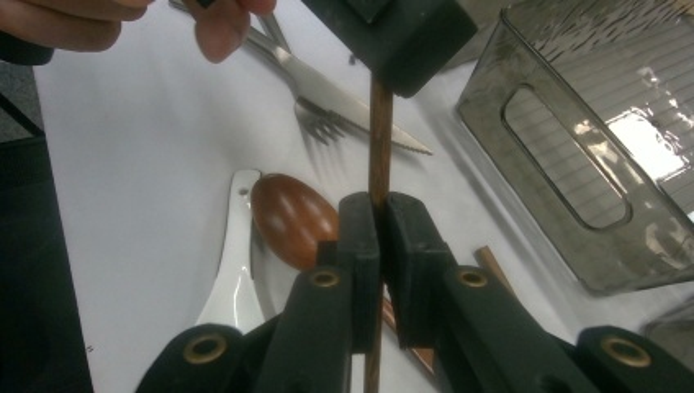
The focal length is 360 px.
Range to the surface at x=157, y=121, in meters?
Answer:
~0.229 meters
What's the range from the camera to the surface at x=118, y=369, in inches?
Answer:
~6.7 inches
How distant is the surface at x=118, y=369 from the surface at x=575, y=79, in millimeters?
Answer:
~346 millimeters
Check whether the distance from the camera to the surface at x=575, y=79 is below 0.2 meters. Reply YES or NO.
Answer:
NO
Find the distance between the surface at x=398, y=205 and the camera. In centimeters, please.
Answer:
~8.7 centimeters
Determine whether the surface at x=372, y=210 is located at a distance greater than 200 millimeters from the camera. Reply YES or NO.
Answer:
NO
